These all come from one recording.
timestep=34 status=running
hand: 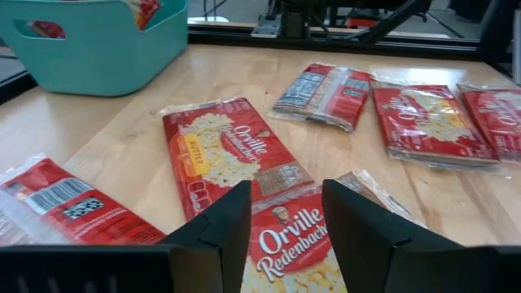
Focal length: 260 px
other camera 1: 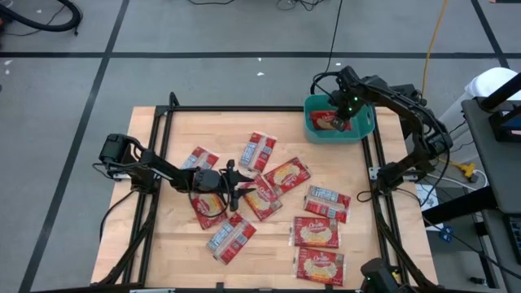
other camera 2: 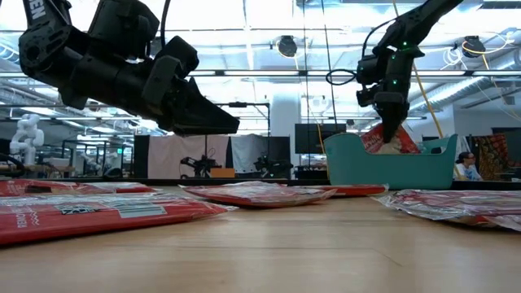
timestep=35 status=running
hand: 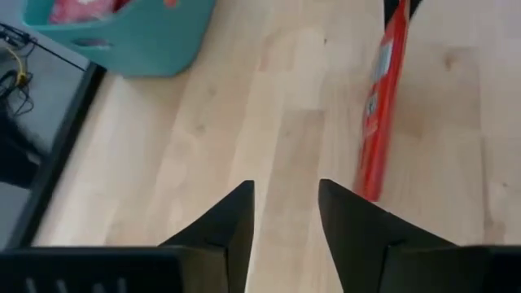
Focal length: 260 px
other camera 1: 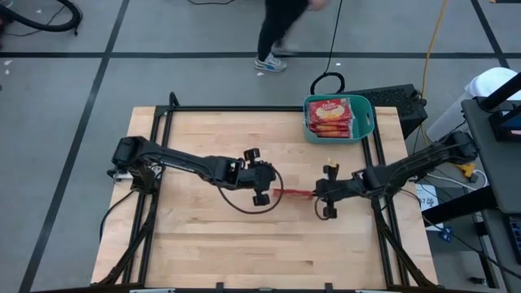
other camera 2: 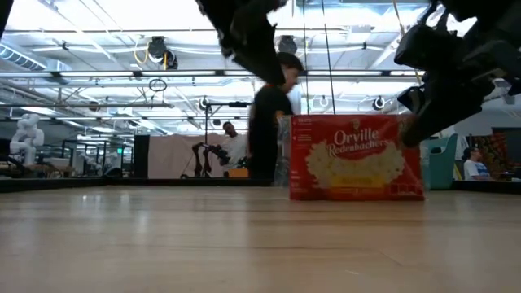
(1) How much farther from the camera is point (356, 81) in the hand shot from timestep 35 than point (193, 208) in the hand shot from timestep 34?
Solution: 79 mm
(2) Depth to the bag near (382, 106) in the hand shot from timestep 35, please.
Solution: 175 mm
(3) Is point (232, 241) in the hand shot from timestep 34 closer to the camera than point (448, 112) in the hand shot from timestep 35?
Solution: yes
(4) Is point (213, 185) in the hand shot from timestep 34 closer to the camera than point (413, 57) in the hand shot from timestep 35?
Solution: yes
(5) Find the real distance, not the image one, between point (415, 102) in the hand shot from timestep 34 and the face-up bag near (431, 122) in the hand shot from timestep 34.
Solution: 46 mm
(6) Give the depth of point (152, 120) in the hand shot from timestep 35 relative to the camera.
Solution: 360 mm
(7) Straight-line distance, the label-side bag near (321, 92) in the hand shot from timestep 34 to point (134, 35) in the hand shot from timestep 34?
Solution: 247 mm
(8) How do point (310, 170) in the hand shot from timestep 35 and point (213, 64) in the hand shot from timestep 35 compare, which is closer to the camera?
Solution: point (310, 170) in the hand shot from timestep 35
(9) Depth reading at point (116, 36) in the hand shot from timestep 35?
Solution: 277 mm
